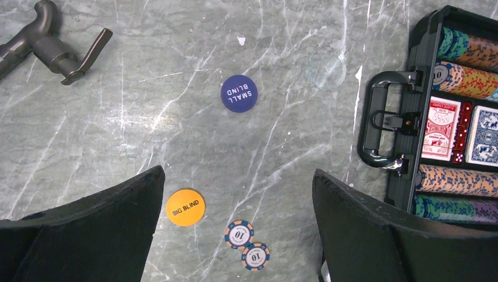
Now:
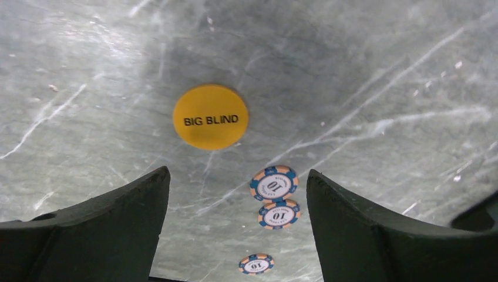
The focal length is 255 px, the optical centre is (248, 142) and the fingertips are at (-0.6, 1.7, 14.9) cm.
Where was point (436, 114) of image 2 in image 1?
[300, 157]
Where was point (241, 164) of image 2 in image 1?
[213, 228]
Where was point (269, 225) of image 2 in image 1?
[254, 268]
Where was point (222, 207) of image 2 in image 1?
[216, 264]
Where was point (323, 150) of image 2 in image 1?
[254, 201]
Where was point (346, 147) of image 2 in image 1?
[266, 194]
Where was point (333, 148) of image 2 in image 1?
[259, 198]
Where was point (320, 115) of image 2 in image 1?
[239, 183]
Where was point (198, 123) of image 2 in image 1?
[180, 212]
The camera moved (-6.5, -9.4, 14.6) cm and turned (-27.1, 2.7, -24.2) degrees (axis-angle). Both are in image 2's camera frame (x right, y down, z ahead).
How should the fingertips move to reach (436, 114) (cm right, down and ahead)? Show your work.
In image 1: (300, 157)
Lens distortion: small
With the camera's turn undone = (300, 157) rotated by (27.1, -2.7, 24.2) degrees = (306, 54)
Disparity in x = 306 - 436 = -130 px
Pixels from centre = 306 - 248 = 58 px
Depth = (focal length · move right - pixels from centre · move ahead) / disparity = (255 · (-6.5) - 58 · 14.6) / (-130) = (-1657.5 - 846.8) / (-130) = -2504.3 / (-130) = 19.3 cm
Right of the camera ≈ 14.5 cm
Down from the camera ≈ -2.1 cm
From the fingertips = (right, down, depth) - fingertips = (14.5, -2.1, 19.3) - (-0.6, 1.7, 14.9) = (15.1, -3.8, 4.4) cm
If I closed now, would that point be between the fingertips? no
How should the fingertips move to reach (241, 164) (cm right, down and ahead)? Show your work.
In image 1: (213, 228)
Lens distortion: small
With the camera's turn undone = (213, 228) rotated by (27.1, -2.7, 24.2) degrees = (196, 84)
Disparity in y = 84 - 164 = -80 px
Pixels from centre = 84 - 142 = -58 px
Depth = (focal length · move down - pixels from centre · move ahead) / disparity = (255 · (-9.4) - (-58) · 14.6) / (-80) = (-2397 - (-846.8)) / (-80) = -1550.2 / (-80) = 19.4 cm
Right of the camera = (x - centre x) · depth / focal length = (241 - 248) · 19.4 / 255 = -0.5 cm
Down from the camera = (y - centre y) · depth / focal length = (164 - 142) · 19.4 / 255 = 1.7 cm
From the fingertips = (right, down, depth) - fingertips = (-0.5, 1.7, 19.4) - (-0.6, 1.7, 14.9) = (0.1, 0.0, 4.5) cm
If I closed now, would that point be between the fingertips? no
